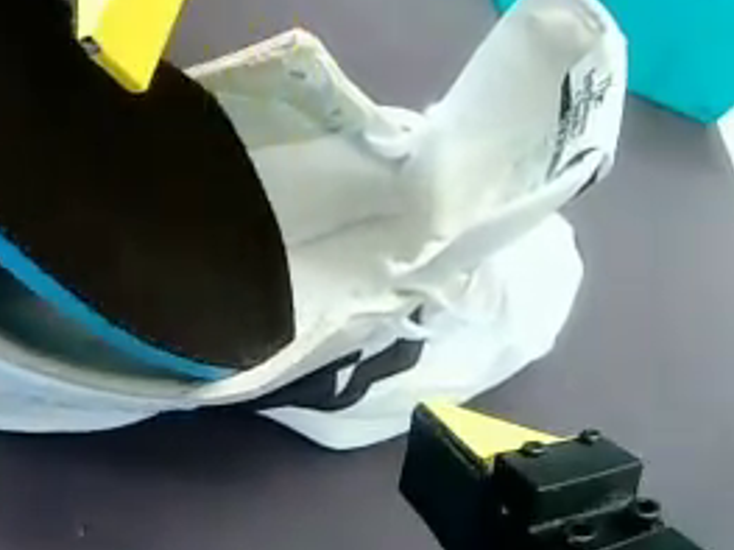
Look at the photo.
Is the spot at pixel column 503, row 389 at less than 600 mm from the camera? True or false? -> True
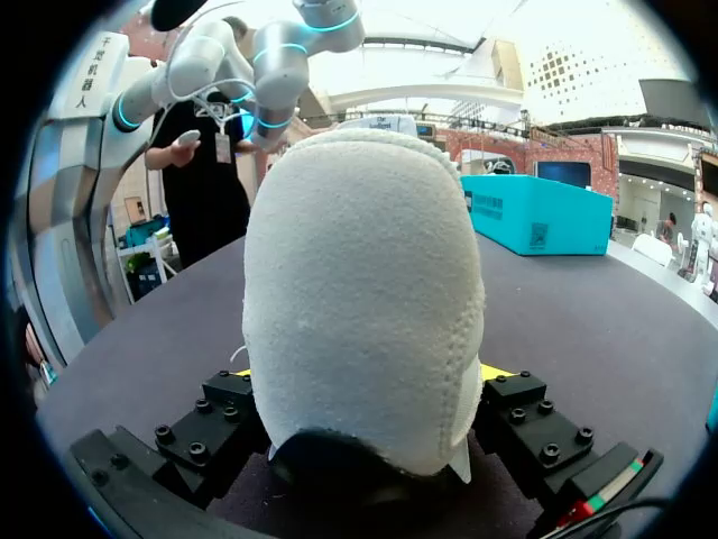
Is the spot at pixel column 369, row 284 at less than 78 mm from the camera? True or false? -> True
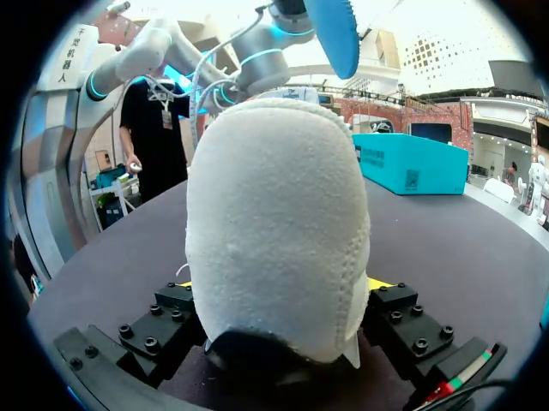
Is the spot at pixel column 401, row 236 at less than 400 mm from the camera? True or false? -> True
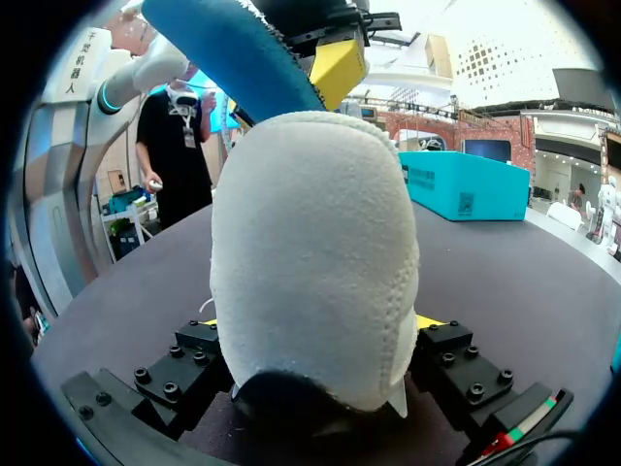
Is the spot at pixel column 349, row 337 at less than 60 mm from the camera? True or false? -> True
